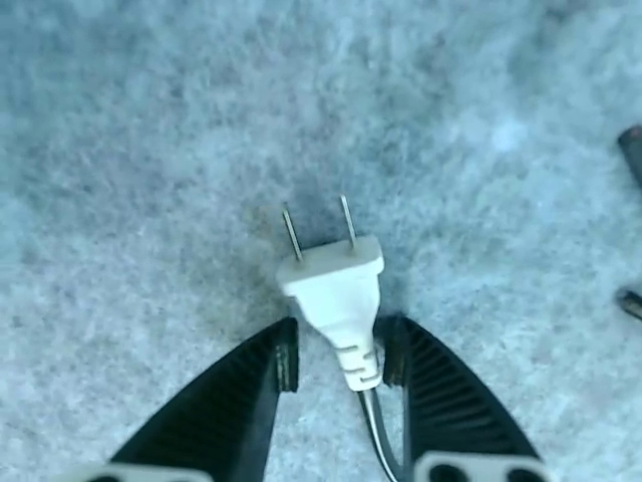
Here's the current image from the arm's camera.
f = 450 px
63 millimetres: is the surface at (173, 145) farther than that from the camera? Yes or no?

Yes

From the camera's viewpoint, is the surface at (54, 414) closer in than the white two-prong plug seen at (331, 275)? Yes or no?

No

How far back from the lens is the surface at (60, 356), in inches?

Somewhere near 5.0 inches.

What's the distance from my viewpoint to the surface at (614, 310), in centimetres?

Looks like 12.8 centimetres.

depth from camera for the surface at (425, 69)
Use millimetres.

99 millimetres from the camera.

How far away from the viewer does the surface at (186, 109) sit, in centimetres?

Close to 10.1 centimetres.

